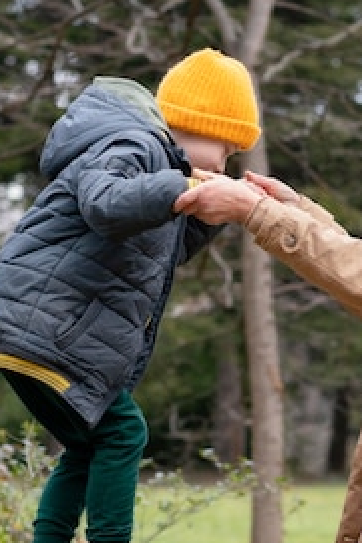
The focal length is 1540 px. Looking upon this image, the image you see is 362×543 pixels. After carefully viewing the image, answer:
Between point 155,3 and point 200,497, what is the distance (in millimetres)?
6790

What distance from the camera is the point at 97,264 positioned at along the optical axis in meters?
3.86

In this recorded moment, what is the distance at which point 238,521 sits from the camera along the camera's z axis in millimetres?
18511

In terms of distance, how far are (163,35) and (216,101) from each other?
8808 millimetres

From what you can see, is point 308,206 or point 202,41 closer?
point 308,206

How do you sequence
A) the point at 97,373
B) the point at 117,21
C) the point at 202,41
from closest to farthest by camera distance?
the point at 97,373
the point at 202,41
the point at 117,21

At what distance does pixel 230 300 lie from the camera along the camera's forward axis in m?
9.75

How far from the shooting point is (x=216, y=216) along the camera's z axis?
11.7 feet

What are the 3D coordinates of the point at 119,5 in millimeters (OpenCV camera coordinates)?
(-555, -2428, 14312)

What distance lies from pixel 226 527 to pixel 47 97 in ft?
25.6

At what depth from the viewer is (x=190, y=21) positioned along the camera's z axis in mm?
9520

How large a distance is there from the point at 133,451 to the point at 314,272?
0.84m

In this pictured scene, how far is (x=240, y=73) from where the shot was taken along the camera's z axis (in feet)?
13.3

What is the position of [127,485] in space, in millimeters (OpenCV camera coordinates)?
(-139, 558, 4006)

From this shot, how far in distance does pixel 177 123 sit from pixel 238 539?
12.8m

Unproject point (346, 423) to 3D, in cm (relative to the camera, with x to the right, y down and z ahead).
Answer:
(322, 294, 2971)

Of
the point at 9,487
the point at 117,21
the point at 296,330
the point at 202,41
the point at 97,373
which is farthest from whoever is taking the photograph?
the point at 296,330

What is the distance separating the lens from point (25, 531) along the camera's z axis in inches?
253

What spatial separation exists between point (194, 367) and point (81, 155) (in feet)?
46.4

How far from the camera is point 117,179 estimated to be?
3643 mm

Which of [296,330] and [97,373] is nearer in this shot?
[97,373]

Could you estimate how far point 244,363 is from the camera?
2198 centimetres

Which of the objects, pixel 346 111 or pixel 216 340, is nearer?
pixel 346 111
